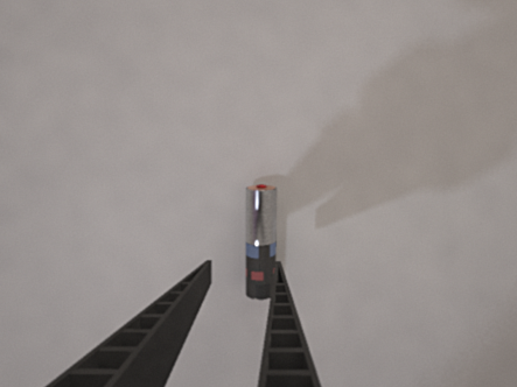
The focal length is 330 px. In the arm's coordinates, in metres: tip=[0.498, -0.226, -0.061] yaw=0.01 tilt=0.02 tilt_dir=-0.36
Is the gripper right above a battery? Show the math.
Battery: at (260, 240)
Going straight down, the gripper lands at: (249, 251)
Error right in the image ≈ 0.006 m
Error up in the image ≈ 0.007 m
Image right, in the arm's axes = (cos(yaw), sin(yaw)) = (cos(0.01), sin(0.01)) = (1.000, 0.010)
Image up, in the arm's axes = (-sin(yaw), cos(yaw)) = (-0.010, 1.000)
Move = error right * image right + error up * image up = 0.006 * (1.000, 0.010) + 0.007 * (-0.010, 1.000) = (0.006, 0.007) m
Goal = tip + move = (0.498, -0.226) + (0.006, 0.007) = (0.504, -0.219) m
Length of the move = sqrt(0.006^2 + 0.007^2) = 0.009 m
Lined up (within 0.02 m)? 0.009 < 0.02, so yes
